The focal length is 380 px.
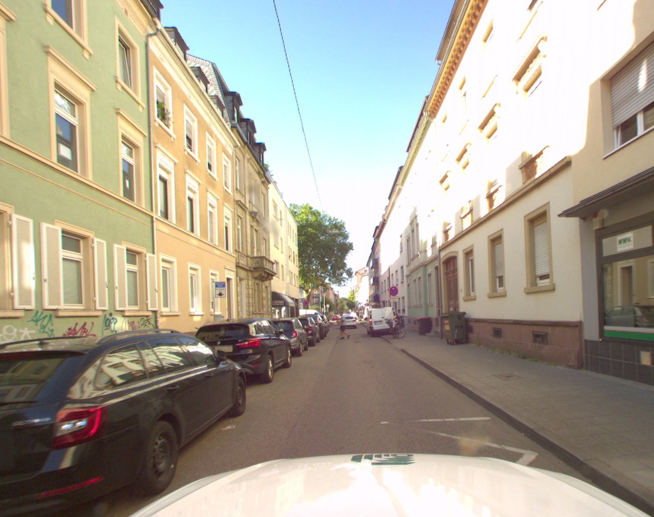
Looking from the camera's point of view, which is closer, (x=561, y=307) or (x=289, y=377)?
(x=561, y=307)

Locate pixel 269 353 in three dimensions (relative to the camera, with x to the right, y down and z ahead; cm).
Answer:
(-139, 236, 957)

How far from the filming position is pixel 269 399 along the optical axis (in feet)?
23.7

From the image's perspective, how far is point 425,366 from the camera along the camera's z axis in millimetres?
10465

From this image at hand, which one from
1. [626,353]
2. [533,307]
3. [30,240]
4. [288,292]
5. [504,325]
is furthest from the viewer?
[288,292]

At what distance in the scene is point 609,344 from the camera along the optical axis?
658cm

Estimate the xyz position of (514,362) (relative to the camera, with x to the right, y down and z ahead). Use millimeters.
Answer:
(4808, 2587, 8957)

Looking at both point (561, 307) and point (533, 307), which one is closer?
point (561, 307)

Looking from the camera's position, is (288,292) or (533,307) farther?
(288,292)

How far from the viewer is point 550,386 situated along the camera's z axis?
19.9 ft

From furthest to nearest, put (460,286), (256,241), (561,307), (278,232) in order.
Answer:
(278,232) → (256,241) → (460,286) → (561,307)

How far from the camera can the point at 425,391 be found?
699 centimetres

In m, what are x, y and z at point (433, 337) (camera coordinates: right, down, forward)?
(5.73, 4.12, 19.29)

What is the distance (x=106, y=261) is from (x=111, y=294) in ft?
2.94

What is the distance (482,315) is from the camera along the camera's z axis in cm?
1342

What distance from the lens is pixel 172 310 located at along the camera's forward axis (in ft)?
50.4

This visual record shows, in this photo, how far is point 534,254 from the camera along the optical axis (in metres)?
9.92

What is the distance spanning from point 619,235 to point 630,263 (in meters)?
1.35

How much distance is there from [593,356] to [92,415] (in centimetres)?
835

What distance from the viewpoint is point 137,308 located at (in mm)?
13108

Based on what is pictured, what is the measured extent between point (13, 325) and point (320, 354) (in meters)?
9.35

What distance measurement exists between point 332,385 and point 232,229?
17055 mm

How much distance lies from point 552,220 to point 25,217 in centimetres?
1160
